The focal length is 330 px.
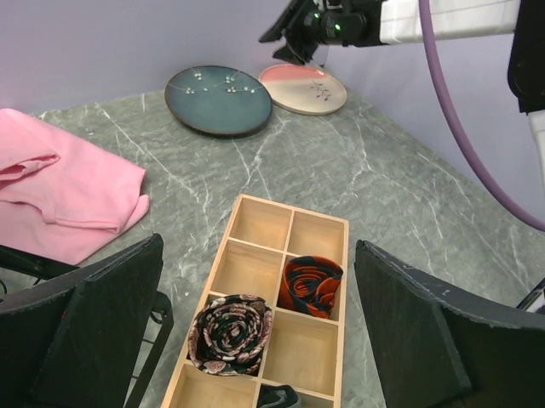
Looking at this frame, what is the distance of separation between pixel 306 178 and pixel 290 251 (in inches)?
6.51

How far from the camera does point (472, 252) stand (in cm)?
54.0

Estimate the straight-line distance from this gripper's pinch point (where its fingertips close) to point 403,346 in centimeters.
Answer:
7.4

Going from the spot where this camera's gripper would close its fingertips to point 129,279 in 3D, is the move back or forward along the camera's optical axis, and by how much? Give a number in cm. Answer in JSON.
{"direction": "back", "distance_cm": 3.4}

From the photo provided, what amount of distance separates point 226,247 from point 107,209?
17.8 cm

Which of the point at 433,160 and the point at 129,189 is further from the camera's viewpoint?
the point at 433,160

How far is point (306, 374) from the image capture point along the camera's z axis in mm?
368

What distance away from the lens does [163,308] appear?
336mm

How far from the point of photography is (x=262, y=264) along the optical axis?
0.436 metres

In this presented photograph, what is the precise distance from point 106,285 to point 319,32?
22.07 inches

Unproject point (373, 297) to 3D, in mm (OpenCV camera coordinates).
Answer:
(37, 33, 121)

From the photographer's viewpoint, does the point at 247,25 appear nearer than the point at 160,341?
No

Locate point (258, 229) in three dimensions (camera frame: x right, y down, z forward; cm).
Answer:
(-1.9, 3.5, 49.1)

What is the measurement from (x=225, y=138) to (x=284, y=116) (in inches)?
6.15

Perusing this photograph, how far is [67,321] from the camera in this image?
8.1 centimetres

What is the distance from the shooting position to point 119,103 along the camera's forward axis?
2.124 feet

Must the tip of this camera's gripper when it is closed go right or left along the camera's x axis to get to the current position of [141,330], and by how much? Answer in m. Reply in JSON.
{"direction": "left", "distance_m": 0.043}

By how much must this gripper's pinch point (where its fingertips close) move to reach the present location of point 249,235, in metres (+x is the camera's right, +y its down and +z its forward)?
(-0.025, 0.024, 0.335)

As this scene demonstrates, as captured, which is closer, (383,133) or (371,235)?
(371,235)

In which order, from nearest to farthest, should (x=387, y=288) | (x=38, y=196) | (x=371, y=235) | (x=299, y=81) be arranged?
(x=387, y=288) < (x=38, y=196) < (x=371, y=235) < (x=299, y=81)

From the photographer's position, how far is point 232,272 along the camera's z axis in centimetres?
43.8

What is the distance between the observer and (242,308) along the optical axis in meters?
0.354

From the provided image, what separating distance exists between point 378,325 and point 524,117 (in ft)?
2.141

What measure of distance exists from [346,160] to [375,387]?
39.9 centimetres

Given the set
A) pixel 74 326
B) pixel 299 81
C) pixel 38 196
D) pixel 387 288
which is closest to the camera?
pixel 74 326

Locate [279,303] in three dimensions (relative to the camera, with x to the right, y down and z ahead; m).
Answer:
(0.010, 0.111, 0.378)

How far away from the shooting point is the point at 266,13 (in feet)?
2.369
